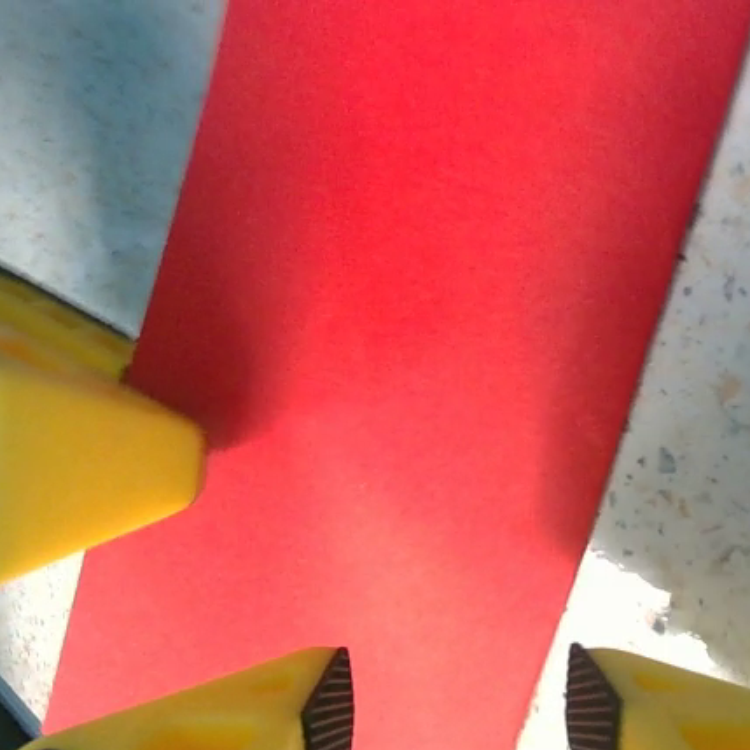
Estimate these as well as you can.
The red sheet at (437, 200) lies roughly 2.8 inches from the fingertips.
